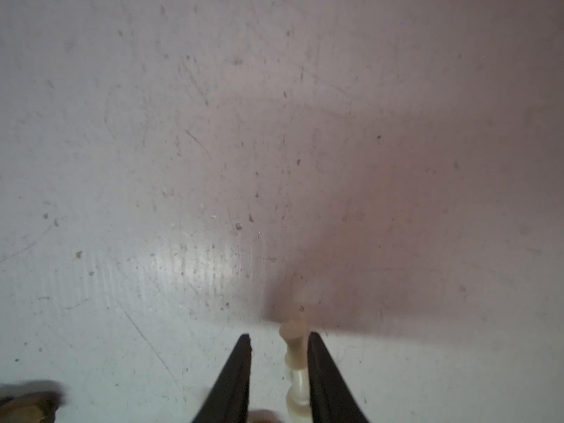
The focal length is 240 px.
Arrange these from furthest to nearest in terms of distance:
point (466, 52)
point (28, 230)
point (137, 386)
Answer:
point (137, 386), point (28, 230), point (466, 52)

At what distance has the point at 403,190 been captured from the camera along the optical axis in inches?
3.73

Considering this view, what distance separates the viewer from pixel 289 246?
0.103 meters

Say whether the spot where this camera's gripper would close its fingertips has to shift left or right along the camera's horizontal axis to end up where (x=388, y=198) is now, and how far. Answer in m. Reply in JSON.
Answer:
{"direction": "right", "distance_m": 0.043}

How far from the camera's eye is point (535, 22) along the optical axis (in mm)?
79

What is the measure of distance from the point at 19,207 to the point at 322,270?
0.442 feet

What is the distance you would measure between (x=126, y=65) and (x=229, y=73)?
38mm

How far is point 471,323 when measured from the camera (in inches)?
4.24

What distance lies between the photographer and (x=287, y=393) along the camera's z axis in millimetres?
123

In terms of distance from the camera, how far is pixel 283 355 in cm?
11.7

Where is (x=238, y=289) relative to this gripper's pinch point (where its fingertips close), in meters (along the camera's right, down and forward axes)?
(-0.020, -0.017, 0.014)

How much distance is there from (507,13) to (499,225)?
70 millimetres

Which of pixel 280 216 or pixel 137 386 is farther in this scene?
pixel 137 386

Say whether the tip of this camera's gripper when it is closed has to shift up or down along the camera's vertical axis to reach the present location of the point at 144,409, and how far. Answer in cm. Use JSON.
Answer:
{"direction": "down", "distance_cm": 5.1}

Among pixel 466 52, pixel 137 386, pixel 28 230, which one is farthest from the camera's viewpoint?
pixel 137 386

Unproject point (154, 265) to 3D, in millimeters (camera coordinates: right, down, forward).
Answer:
(-58, 23, 107)

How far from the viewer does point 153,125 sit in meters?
0.091

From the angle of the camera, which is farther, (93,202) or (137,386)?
(137,386)

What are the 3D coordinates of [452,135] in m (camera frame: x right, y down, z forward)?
(0.064, -0.027, 0.089)

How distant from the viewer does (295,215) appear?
9.9 centimetres

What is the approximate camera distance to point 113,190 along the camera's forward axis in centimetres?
9.8

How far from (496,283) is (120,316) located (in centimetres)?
17.2

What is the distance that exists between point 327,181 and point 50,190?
4.59 inches

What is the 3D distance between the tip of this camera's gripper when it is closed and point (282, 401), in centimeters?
5.2

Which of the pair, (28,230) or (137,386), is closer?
(28,230)

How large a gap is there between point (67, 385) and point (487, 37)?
240mm

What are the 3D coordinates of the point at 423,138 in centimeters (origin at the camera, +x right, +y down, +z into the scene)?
(5.4, -2.6, 9.0)
